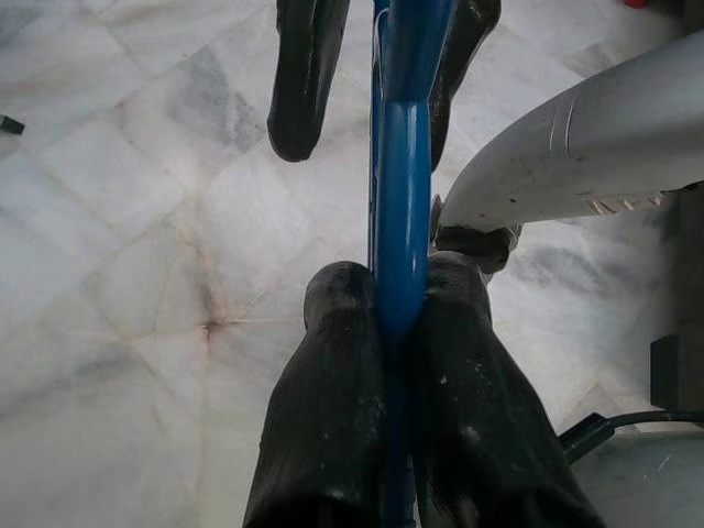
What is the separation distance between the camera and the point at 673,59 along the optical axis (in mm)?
264

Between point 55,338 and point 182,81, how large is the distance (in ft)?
1.798

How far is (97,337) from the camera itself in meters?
0.754

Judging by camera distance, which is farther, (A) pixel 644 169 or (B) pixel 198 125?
(B) pixel 198 125

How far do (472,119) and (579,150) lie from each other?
67.7 cm

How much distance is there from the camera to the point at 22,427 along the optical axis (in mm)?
710

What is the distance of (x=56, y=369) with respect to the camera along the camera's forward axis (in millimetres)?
736

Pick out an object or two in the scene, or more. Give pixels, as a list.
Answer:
- blue plastic hanger (403,166)

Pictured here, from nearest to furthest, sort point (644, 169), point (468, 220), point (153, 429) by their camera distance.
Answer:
point (644, 169)
point (468, 220)
point (153, 429)

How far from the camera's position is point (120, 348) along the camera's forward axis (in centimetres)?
75.3

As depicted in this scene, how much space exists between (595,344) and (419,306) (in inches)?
35.77

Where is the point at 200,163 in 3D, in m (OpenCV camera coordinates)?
(-0.297, -0.201, 0.855)

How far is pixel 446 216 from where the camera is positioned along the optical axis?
479mm

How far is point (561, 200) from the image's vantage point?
351mm

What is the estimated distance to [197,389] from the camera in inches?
29.42

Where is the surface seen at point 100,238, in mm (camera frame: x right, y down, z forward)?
(-464, -52, 802)

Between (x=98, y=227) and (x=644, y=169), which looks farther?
(x=98, y=227)

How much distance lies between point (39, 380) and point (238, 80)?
2.194ft
